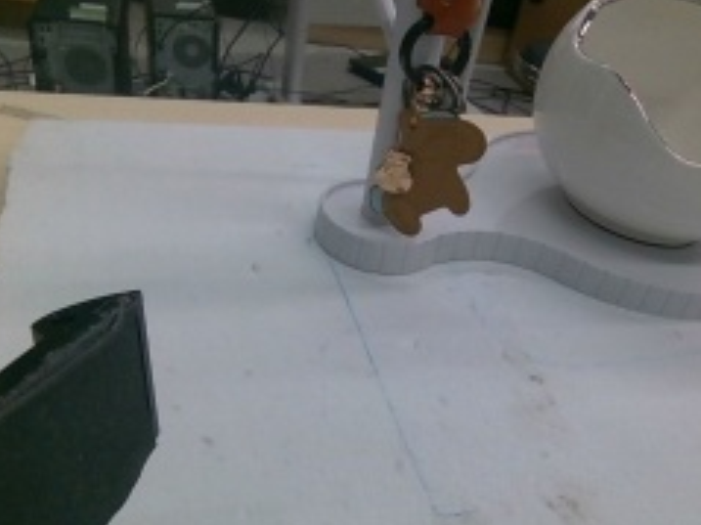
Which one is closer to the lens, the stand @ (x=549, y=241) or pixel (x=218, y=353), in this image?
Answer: pixel (x=218, y=353)
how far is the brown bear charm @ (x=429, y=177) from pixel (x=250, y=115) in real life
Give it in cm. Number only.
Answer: 21.2
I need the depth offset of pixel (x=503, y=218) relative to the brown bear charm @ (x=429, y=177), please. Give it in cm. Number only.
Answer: 5.0
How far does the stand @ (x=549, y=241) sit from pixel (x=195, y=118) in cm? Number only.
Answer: 24.0
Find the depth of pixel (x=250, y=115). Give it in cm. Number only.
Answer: 43.2
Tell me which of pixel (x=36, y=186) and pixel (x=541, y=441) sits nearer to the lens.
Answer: pixel (x=541, y=441)
